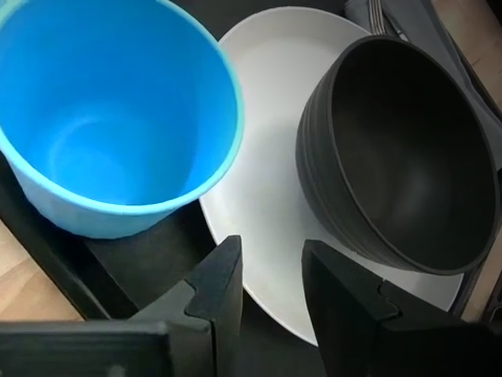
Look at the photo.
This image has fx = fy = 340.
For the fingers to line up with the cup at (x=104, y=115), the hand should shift 9 cm left.
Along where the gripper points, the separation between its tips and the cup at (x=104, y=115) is 9 cm.
